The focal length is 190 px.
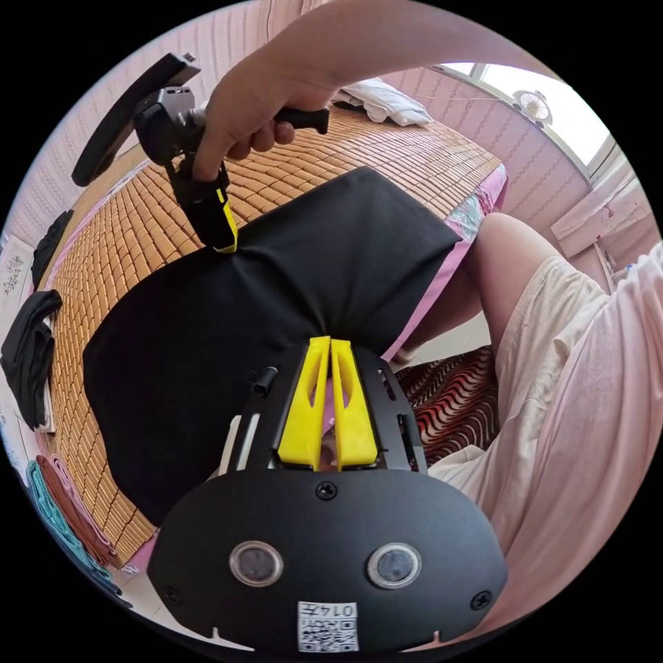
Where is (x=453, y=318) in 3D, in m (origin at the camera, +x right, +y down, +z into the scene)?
(0.375, -0.062, 0.538)

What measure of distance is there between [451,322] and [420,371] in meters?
0.19

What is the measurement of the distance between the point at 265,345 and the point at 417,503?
18.6cm

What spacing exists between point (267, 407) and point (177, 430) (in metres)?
0.19

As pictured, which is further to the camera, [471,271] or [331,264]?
[471,271]

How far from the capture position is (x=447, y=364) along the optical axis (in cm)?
43.7

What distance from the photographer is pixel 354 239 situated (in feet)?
0.77

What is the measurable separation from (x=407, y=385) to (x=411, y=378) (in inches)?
1.30

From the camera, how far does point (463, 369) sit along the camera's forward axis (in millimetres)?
360

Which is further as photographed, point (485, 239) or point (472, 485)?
point (485, 239)

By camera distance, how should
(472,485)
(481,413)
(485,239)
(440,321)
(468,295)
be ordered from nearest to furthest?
1. (472,485)
2. (481,413)
3. (485,239)
4. (468,295)
5. (440,321)

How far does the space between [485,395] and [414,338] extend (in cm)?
46.2

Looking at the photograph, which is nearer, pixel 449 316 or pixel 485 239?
pixel 485 239

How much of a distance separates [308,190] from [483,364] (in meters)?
0.44

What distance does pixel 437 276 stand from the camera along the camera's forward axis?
0.896 ft

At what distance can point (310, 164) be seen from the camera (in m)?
0.29

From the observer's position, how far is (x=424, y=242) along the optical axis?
0.819 feet

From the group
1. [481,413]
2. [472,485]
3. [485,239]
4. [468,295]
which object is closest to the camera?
[472,485]

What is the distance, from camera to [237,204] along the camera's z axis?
10.04 inches

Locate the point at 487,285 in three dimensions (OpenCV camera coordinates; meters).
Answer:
(0.311, -0.105, 0.309)

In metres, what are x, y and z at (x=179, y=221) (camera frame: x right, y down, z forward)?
(-0.276, -0.208, 0.242)

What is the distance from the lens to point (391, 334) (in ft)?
0.75

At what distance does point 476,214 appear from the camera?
0.33 metres
